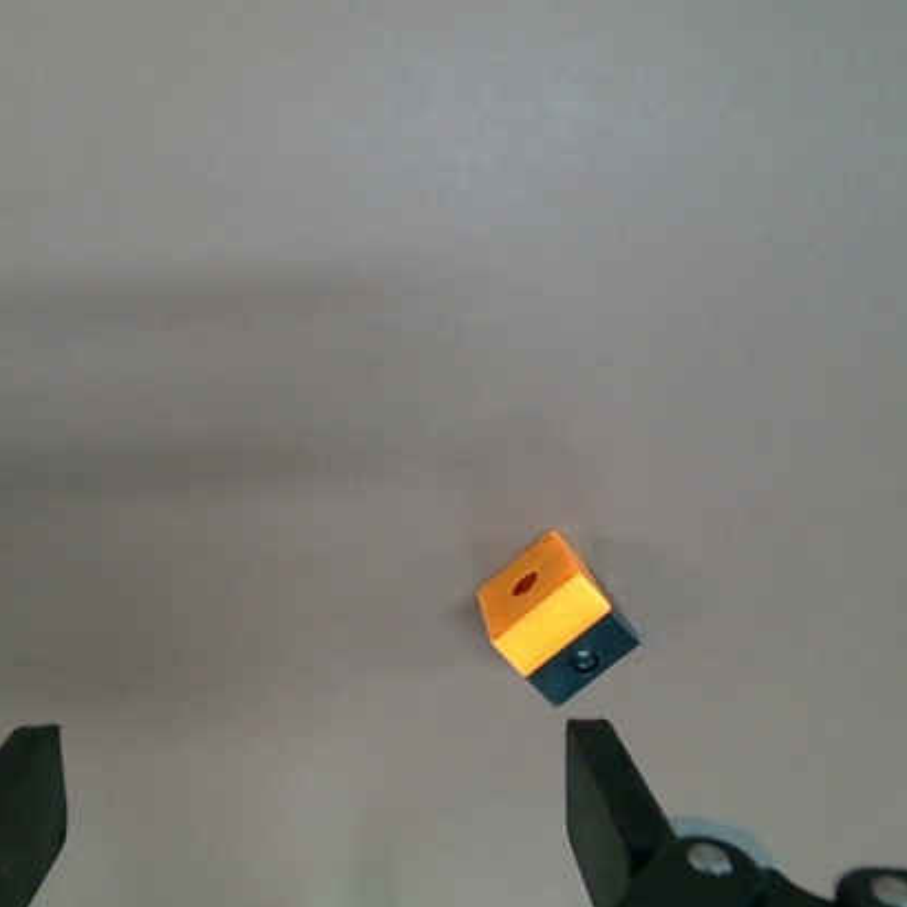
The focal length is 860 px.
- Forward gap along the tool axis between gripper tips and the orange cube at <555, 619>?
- 35.9 cm
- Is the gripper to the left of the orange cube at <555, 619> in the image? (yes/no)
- yes
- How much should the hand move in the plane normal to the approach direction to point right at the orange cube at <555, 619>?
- 12.9 cm right, 10.5 cm down
